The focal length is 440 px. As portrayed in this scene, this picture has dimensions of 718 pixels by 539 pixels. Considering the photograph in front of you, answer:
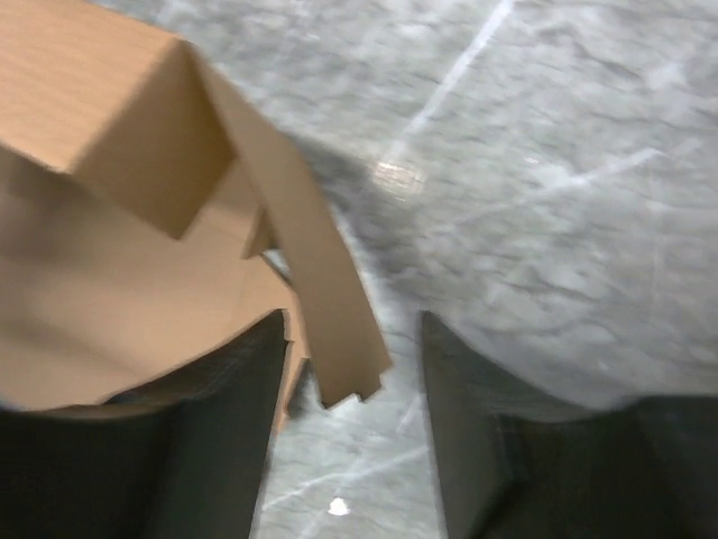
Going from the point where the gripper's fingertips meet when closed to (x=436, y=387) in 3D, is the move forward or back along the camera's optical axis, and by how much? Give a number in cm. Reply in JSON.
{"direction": "back", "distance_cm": 4.4}

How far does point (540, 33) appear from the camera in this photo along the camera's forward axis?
18.0 cm

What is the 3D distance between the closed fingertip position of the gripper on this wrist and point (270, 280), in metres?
0.08

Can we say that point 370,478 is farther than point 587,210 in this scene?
Yes

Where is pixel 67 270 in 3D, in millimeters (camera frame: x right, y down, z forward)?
(-166, 2, 242)

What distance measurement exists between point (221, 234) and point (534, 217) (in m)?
0.15

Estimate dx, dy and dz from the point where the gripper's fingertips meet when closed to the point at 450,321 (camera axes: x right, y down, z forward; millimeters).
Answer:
(42, 6, 45)

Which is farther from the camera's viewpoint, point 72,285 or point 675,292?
point 72,285

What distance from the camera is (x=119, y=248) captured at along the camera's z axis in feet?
0.76

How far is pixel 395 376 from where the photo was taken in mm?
201

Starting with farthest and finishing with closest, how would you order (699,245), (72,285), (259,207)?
(72,285), (259,207), (699,245)

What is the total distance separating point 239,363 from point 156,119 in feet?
0.24

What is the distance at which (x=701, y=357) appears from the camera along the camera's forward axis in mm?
170

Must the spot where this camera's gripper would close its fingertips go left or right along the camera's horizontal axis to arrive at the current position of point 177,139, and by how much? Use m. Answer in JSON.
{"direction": "left", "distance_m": 0.051}

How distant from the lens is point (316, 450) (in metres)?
0.21

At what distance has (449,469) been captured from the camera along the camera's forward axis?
3.51 inches

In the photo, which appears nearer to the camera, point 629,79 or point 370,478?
point 629,79

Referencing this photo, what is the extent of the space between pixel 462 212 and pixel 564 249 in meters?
0.04

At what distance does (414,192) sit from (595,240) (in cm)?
7.7

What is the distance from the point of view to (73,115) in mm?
111

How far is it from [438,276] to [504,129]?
6.8 cm

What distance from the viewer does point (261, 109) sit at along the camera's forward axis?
0.21m

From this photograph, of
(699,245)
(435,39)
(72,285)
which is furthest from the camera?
(72,285)

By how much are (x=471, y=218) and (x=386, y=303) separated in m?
0.05

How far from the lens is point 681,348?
6.75 inches

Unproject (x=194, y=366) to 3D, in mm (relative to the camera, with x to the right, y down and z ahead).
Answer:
(-37, 21, 95)

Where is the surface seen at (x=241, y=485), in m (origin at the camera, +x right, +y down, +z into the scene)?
(-0.027, 0.047, 0.093)
